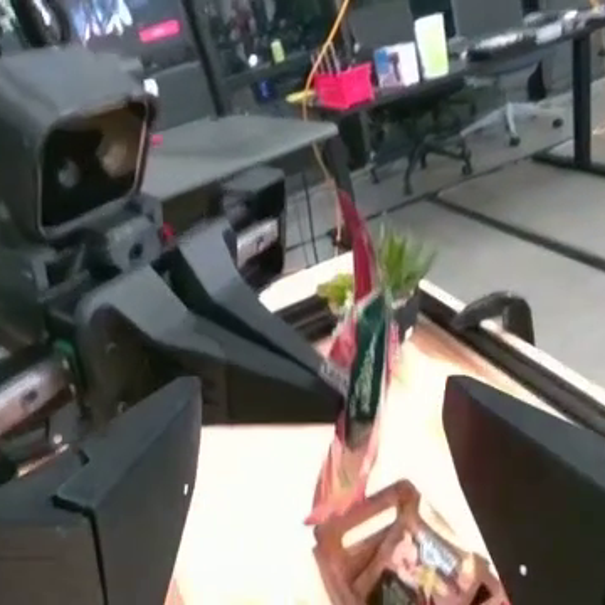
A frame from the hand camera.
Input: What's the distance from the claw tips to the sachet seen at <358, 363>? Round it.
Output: I'd put it at 1cm.
